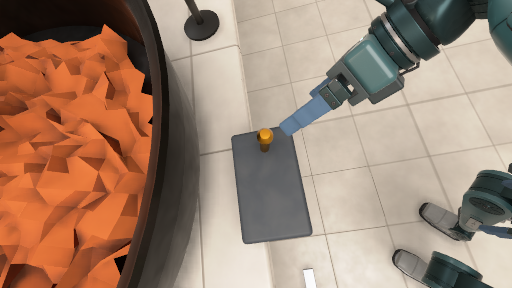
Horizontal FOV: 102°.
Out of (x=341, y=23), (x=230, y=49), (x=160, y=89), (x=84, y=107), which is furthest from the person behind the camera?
(x=341, y=23)

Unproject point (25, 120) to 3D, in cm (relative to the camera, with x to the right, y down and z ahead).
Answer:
(-46.0, -4.7, 41.7)

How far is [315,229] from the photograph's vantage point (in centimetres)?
106.8

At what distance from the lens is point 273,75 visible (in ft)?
4.506

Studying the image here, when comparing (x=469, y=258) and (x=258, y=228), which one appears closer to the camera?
(x=258, y=228)

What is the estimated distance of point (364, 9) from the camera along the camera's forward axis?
140.4 cm

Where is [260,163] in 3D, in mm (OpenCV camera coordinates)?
(8, 36, 384)

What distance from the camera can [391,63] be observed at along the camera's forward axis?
0.197 meters

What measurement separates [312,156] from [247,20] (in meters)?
1.119

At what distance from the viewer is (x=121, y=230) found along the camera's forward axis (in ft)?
1.268

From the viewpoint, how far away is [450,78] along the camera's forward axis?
1.175 metres

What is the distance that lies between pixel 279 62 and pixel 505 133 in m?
1.250

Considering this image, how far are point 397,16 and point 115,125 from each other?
0.525 meters

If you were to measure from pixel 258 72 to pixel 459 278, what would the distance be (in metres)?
1.295

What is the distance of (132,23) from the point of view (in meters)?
0.508

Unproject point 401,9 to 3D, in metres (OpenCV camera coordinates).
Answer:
(0.129, -0.119, 0.185)

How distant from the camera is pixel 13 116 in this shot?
410 mm

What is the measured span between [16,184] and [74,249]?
0.159m

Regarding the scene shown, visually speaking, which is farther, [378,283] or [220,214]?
[378,283]

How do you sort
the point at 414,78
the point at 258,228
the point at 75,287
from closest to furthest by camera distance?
the point at 258,228 < the point at 75,287 < the point at 414,78

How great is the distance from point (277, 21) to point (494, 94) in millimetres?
1330

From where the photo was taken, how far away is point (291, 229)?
0.343 m
